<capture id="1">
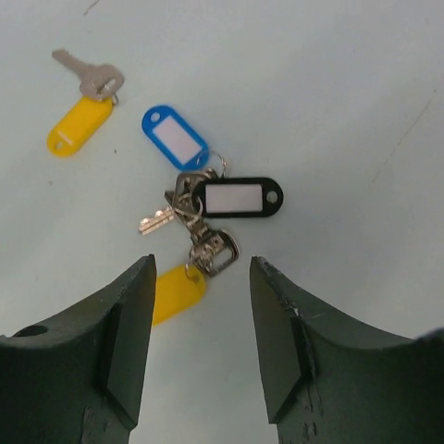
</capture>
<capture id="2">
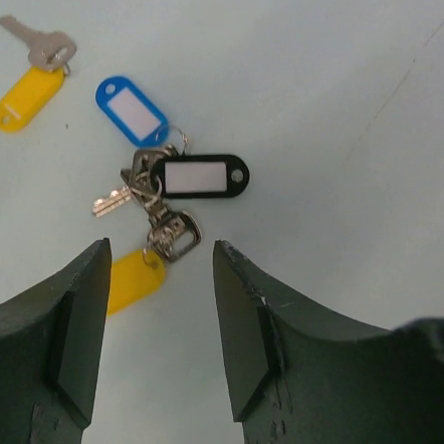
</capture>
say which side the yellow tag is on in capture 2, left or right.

left

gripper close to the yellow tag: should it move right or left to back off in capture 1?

right

